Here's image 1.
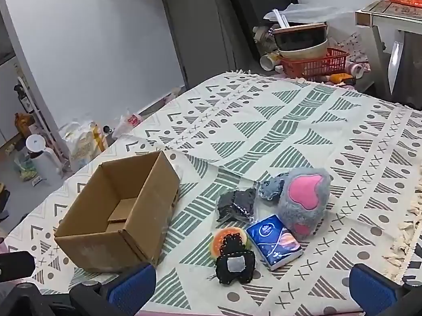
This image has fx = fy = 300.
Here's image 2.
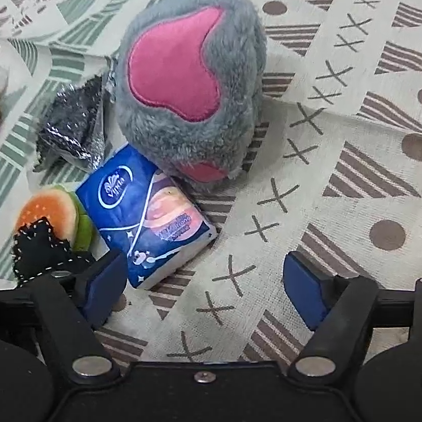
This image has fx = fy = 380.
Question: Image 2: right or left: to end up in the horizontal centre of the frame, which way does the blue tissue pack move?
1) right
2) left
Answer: 1) right

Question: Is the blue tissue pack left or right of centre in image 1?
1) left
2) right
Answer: 2) right

